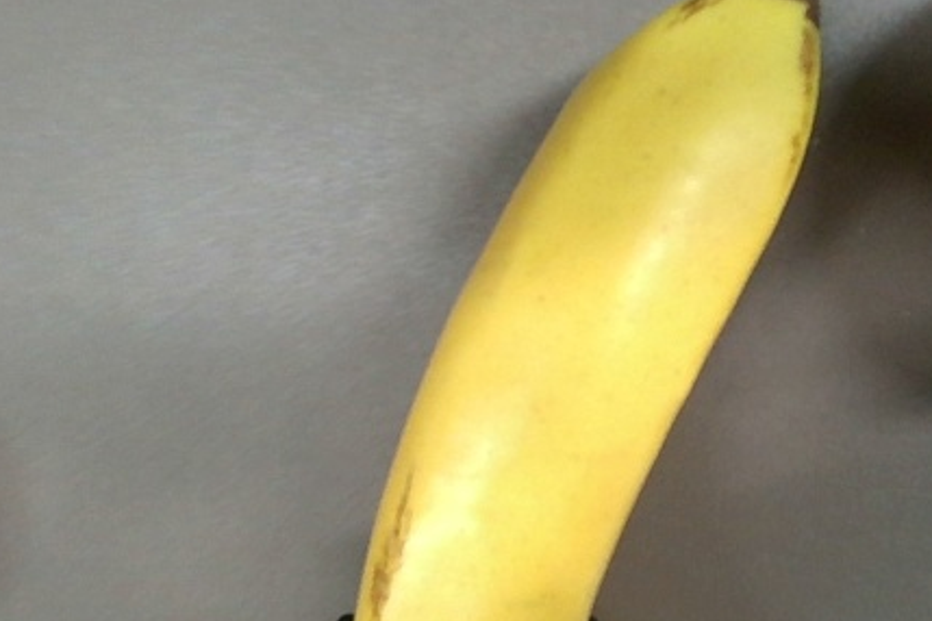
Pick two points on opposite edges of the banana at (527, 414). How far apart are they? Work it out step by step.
Physical size ≈ 3.3 cm
Edge pixels: (425, 377), (653, 461)
Size in the image = √((653 − 425)² + (461 − 377)²) = 243 px
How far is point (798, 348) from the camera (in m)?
0.158
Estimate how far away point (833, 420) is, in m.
0.161
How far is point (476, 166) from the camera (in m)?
0.157
